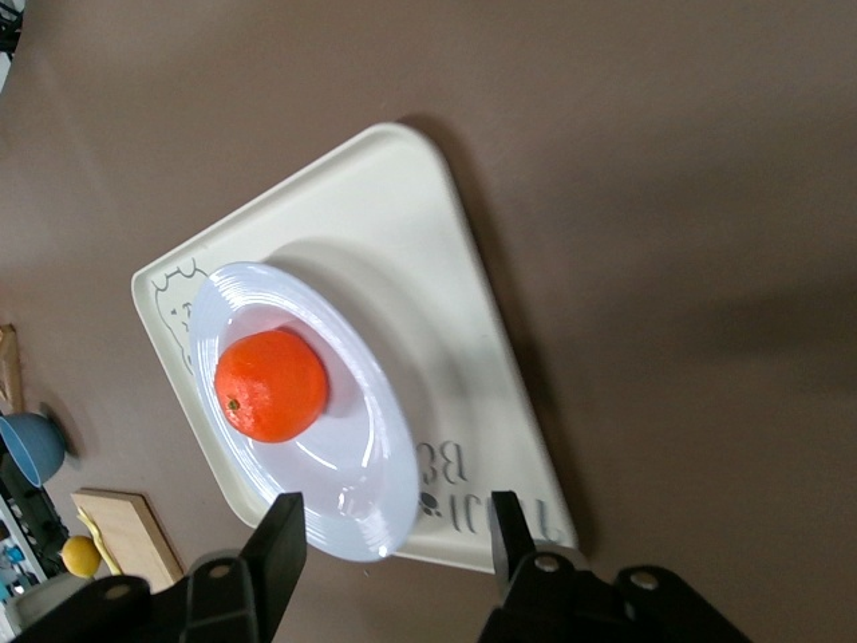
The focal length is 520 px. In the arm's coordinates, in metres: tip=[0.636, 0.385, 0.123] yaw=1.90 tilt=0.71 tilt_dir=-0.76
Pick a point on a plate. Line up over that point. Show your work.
Plate: pixel (352, 462)
Going straight down, the gripper lands at: (560, 360)
Error right in the image ≈ -0.146 m
Error up in the image ≈ -0.128 m
Image right, in the arm's axes = (cos(yaw), sin(yaw)) = (cos(1.90), sin(1.90)) = (-0.323, 0.946)
Image up, in the arm's axes = (-sin(yaw), cos(yaw)) = (-0.946, -0.323)
Move = error right × image right + error up × image up = -0.146 × (-0.323, 0.946) + (-0.128) × (-0.946, -0.323) = (0.168, -0.097) m
Target = tip + move = (0.636, 0.385) + (0.168, -0.097) = (0.804, 0.288) m
Distance to move = √(0.168² + (-0.097)²) = 0.194 m
Lined up already (within 0.02 m)? 0.194 ≥ 0.02, so no
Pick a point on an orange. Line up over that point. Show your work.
Orange: pixel (269, 375)
Going straight down, the gripper lands at: (560, 360)
Error right in the image ≈ -0.164 m
Error up in the image ≈ -0.039 m
Image right, in the arm's axes = (cos(yaw), sin(yaw)) = (cos(1.90), sin(1.90)) = (-0.323, 0.946)
Image up, in the arm's axes = (-sin(yaw), cos(yaw)) = (-0.946, -0.323)
Move = error right × image right + error up × image up = -0.164 × (-0.323, 0.946) + (-0.039) × (-0.946, -0.323) = (0.090, -0.143) m
Target = tip + move = (0.636, 0.385) + (0.090, -0.143) = (0.726, 0.242) m
Distance to move = √(0.090² + (-0.143)²) = 0.169 m
Lined up already (within 0.02 m)? 0.169 ≥ 0.02, so no
